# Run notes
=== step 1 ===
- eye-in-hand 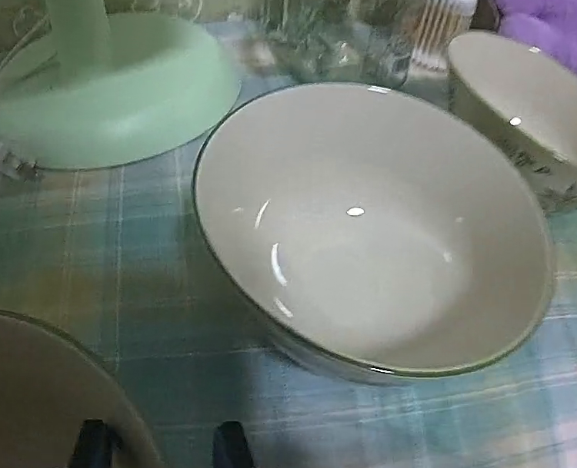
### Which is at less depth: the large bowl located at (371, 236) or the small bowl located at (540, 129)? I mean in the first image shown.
the large bowl

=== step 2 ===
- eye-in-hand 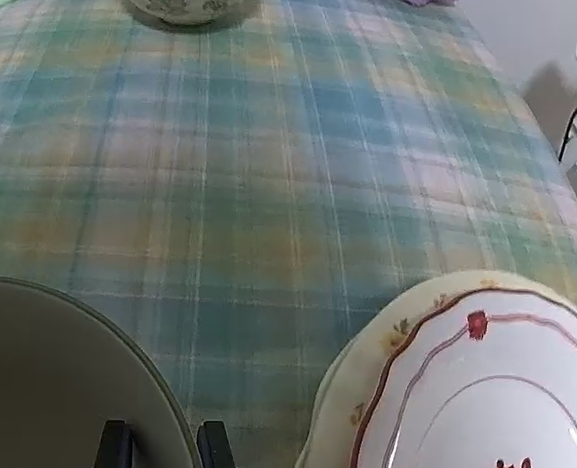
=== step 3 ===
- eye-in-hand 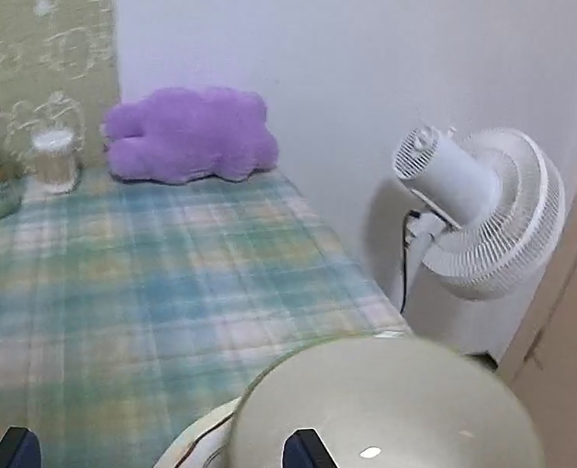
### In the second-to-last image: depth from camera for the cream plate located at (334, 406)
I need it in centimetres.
about 16.0 centimeters

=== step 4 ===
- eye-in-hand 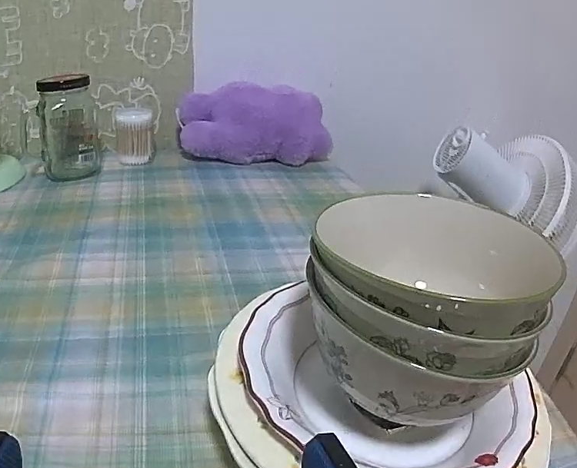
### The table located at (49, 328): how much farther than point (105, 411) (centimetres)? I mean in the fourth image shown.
about 6.0 centimeters

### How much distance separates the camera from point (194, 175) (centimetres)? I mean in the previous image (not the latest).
about 60.8 centimeters

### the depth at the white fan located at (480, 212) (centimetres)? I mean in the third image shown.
about 68.9 centimeters

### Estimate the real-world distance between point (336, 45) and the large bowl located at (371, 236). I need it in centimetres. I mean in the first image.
about 13.6 centimeters

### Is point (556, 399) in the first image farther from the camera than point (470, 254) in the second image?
no

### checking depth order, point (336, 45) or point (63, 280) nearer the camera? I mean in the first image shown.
point (63, 280)

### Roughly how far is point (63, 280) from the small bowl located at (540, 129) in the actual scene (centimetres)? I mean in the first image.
about 29.5 centimeters

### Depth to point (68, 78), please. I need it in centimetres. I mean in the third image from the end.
about 30.1 centimeters

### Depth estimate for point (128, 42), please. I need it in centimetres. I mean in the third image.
about 58.1 centimeters

